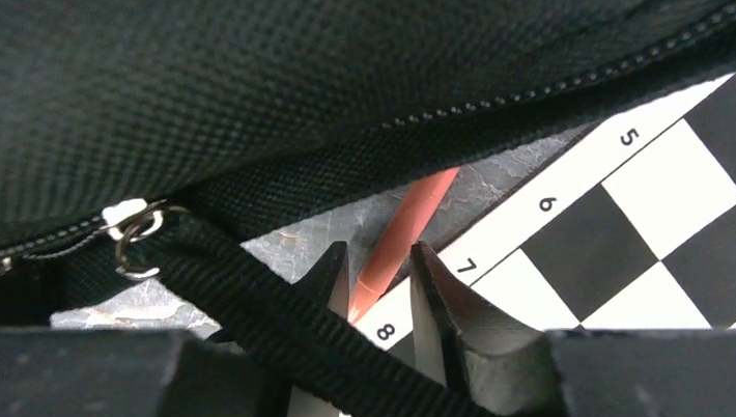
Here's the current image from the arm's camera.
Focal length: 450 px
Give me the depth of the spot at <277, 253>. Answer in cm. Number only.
16.2
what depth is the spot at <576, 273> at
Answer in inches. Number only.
6.3
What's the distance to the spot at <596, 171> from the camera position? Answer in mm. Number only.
156
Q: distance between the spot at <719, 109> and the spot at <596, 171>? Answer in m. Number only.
0.049
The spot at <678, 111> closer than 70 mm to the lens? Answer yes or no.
no
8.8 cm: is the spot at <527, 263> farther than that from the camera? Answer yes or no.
yes
